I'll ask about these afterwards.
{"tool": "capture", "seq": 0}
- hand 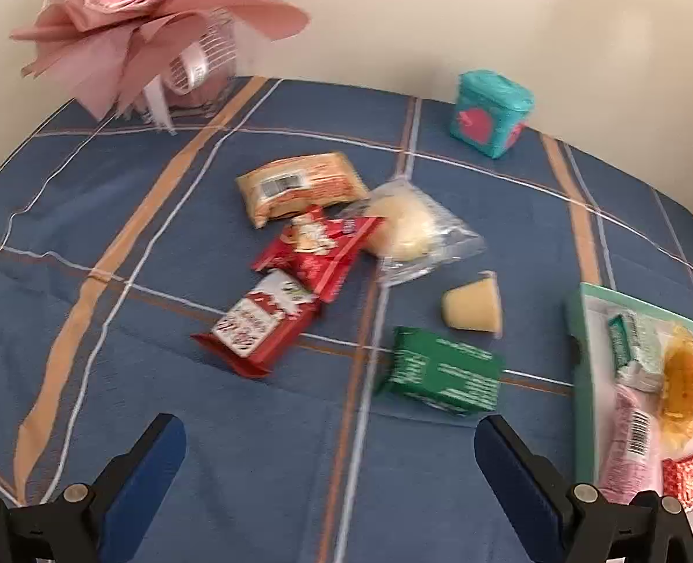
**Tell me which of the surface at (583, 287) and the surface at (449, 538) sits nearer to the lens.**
The surface at (449, 538).

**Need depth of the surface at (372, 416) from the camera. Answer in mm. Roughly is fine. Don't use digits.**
Two hundred eight millimetres.

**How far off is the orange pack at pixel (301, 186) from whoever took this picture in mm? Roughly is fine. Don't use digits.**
Two hundred seventy-three millimetres.

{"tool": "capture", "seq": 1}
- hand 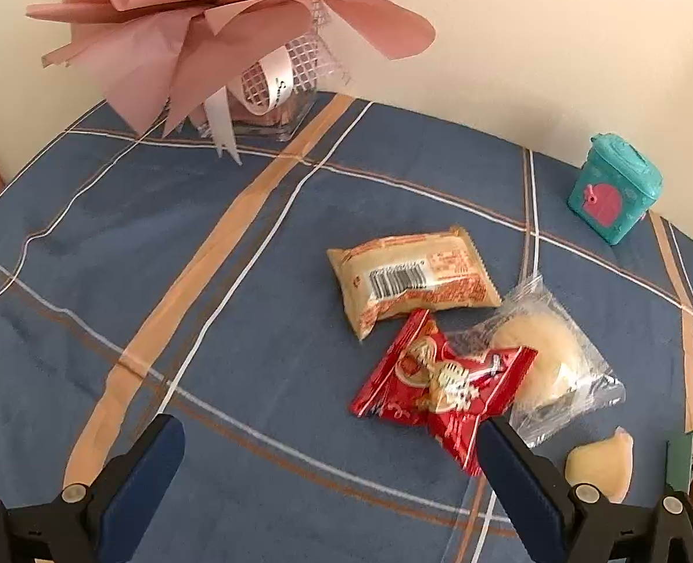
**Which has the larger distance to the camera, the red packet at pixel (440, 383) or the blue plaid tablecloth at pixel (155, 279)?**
The blue plaid tablecloth.

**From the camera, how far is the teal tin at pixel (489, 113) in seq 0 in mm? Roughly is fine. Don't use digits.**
Three hundred thirty-nine millimetres.

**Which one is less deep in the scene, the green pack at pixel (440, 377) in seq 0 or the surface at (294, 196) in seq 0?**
The green pack at pixel (440, 377) in seq 0.

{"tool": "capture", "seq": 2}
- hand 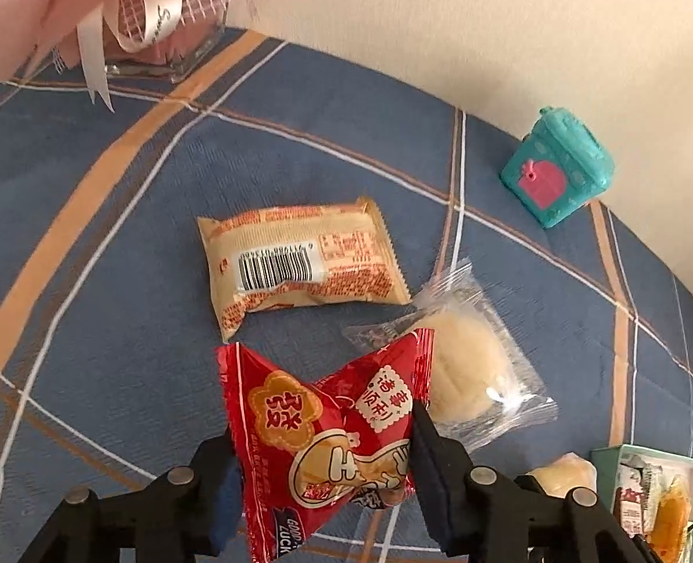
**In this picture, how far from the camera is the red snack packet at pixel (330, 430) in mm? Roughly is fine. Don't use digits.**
Eighty-eight millimetres.

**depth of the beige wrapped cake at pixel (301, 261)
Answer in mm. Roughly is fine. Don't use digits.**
One hundred fifty-six millimetres.

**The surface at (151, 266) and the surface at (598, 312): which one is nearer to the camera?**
The surface at (151, 266).

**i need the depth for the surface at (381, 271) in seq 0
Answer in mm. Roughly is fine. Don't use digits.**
Two hundred forty-two millimetres.

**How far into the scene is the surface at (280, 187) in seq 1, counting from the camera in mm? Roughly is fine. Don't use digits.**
Two hundred eighty-nine millimetres.

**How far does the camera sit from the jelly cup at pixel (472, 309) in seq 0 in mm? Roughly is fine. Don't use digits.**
Two hundred twenty-nine millimetres.

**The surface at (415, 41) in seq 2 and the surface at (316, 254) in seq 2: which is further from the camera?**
The surface at (415, 41) in seq 2.

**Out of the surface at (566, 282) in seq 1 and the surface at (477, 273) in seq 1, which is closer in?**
The surface at (477, 273) in seq 1.

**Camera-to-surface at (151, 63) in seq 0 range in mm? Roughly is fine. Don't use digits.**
Two hundred forty-eight millimetres.

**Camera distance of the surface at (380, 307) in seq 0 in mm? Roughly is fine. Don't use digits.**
Two hundred fifty-three millimetres.

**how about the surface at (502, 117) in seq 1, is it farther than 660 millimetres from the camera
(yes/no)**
No.

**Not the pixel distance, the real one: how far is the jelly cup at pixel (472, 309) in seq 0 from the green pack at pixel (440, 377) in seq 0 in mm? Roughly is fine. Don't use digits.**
Fifty-six millimetres.

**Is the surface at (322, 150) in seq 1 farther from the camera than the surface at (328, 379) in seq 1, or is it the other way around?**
The surface at (322, 150) in seq 1.

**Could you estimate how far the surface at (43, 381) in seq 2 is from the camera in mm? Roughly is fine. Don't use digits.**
One hundred twenty-three millimetres.

